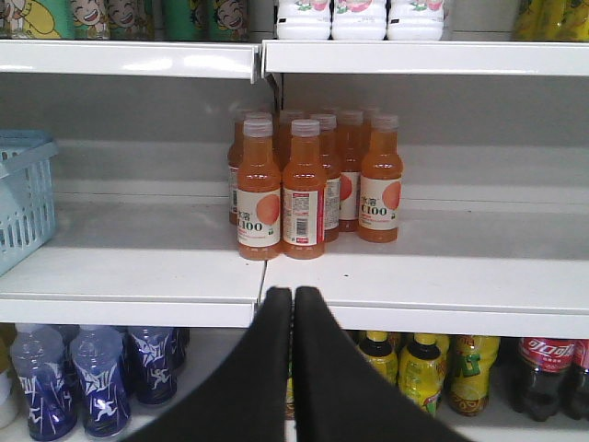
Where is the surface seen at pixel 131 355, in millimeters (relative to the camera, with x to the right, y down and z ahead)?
(-262, 243, 749)

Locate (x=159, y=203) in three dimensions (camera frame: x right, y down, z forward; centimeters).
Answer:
(-25.1, -0.6, 86.5)

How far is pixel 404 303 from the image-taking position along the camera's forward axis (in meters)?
0.554

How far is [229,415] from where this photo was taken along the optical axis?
6.4cm

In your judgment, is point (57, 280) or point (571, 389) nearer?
point (57, 280)

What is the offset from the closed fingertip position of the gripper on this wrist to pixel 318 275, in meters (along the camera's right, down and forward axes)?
(0.036, 0.063, 0.495)

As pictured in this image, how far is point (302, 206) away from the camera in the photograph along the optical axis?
630 millimetres

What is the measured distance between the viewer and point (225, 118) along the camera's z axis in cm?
82.7

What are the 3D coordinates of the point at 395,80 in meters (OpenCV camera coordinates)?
(0.179, -0.220, 0.791)

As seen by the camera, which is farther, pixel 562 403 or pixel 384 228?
pixel 562 403

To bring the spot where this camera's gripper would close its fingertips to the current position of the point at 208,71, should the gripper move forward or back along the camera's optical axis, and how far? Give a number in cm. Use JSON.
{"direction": "forward", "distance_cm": 33.3}

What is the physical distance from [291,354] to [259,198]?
525 mm

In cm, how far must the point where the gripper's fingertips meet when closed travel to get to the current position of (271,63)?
37.1

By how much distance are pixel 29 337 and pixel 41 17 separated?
17.39 inches

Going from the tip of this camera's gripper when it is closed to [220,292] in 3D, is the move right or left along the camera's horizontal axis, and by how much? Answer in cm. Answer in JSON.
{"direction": "left", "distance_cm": 9.0}

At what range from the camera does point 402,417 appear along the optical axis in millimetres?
64

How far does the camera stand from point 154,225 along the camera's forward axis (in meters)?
0.772

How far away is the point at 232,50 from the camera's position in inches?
17.69

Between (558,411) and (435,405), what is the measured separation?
259 mm

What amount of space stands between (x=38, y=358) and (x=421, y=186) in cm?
68.8

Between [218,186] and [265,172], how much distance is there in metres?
0.267

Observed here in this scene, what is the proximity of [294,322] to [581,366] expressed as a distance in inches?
32.02

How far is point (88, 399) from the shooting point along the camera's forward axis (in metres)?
0.687

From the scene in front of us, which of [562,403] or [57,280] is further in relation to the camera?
[562,403]

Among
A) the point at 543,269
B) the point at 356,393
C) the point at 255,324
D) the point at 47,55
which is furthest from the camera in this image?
the point at 543,269

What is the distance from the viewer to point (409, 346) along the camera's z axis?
26.24 inches

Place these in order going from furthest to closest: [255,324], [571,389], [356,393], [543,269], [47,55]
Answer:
[571,389] → [543,269] → [47,55] → [255,324] → [356,393]
